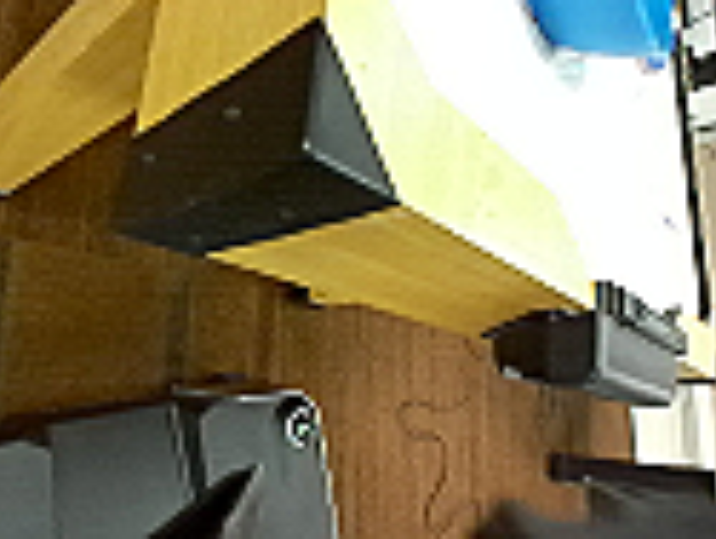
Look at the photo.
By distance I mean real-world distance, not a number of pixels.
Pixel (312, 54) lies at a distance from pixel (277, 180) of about 5 centimetres.
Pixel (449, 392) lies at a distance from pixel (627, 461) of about 85 centimetres.
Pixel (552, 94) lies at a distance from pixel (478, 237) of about 20 centimetres.
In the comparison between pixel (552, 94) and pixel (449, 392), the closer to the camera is pixel (552, 94).
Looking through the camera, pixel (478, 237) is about 26 centimetres away.
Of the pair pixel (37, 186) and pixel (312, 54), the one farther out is pixel (37, 186).
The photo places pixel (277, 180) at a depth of 20 centimetres.
